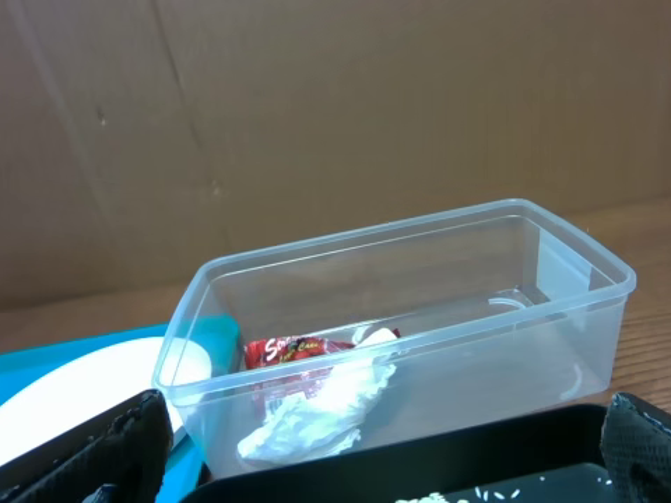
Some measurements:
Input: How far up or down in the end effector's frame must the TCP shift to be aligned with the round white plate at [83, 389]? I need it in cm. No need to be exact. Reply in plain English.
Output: The up/down offset of the round white plate at [83, 389] from the tool axis, in the gripper frame, is 22 centimeters down.
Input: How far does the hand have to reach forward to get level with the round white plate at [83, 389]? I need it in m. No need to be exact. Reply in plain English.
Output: Counting only the direction the gripper points, the round white plate at [83, 389] is ahead of the jaw tips by 0.25 meters.
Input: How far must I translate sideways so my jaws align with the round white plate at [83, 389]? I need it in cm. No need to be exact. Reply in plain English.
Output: Laterally, the round white plate at [83, 389] lies away from the gripper tips by 28 centimeters left.
